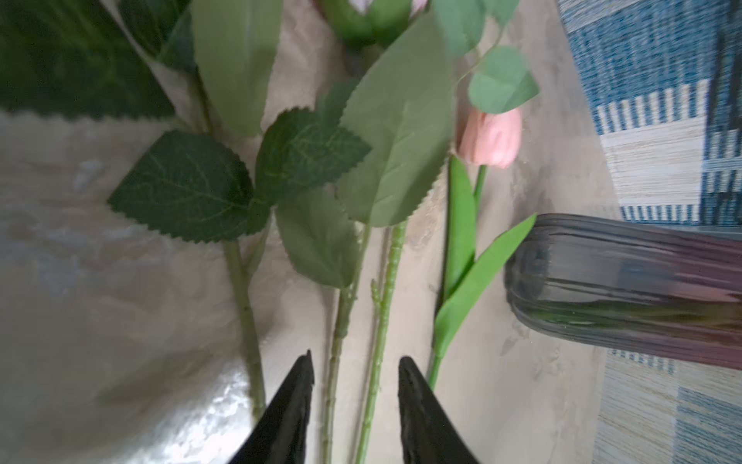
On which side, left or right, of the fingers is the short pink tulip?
The short pink tulip? right.
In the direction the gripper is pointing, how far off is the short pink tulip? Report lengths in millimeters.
About 95 mm along the axis.
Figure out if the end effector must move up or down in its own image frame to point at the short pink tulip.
Up, in the image.
